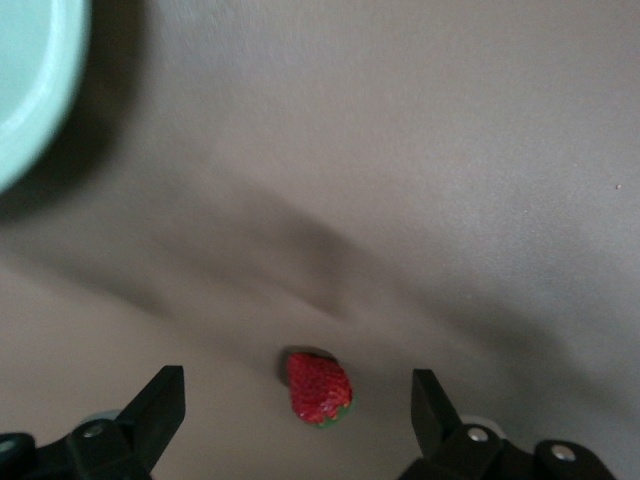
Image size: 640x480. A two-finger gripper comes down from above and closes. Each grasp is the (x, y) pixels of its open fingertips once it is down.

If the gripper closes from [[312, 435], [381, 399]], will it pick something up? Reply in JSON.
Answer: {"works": false, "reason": "slips"}

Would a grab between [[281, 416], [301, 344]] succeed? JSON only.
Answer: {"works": false, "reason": "slips"}

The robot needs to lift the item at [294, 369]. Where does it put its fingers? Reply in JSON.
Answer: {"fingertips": [[288, 409], [355, 368]]}

